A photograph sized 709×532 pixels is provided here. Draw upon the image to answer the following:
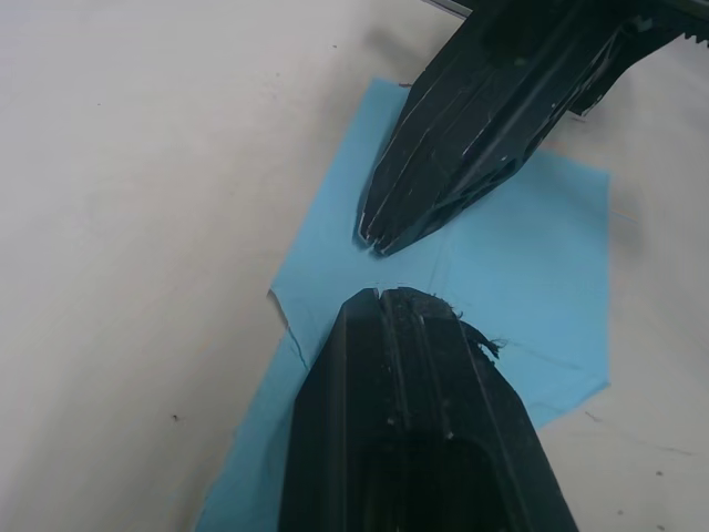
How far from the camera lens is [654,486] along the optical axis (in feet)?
0.30

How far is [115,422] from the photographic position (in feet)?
0.28

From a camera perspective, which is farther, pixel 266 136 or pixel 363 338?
pixel 266 136

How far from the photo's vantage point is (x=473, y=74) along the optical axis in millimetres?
95

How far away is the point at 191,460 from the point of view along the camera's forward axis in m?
0.08

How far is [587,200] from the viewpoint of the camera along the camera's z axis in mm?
127

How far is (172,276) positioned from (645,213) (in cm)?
13.8

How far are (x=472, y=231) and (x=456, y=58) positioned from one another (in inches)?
1.62

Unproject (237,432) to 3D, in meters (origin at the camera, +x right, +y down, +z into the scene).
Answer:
(-0.023, 0.033, 0.084)

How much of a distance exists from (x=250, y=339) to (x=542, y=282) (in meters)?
0.07

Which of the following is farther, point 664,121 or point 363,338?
point 664,121

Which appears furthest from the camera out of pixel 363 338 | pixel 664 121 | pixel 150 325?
pixel 664 121

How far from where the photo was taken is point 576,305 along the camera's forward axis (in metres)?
0.11

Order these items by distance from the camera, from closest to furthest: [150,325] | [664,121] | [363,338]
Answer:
[363,338]
[150,325]
[664,121]

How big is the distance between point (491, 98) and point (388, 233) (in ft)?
0.12

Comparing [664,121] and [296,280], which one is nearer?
[296,280]

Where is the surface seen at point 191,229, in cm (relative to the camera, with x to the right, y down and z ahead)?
(-4.1, -0.9, 11.0)

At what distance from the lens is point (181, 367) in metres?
0.09

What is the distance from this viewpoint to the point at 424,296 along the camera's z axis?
85mm

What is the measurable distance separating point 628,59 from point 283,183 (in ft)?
0.29

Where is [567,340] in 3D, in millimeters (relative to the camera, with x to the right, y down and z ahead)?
(50, 18, 102)

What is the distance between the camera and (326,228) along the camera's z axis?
0.11 metres

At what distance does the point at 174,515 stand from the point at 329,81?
0.12 m
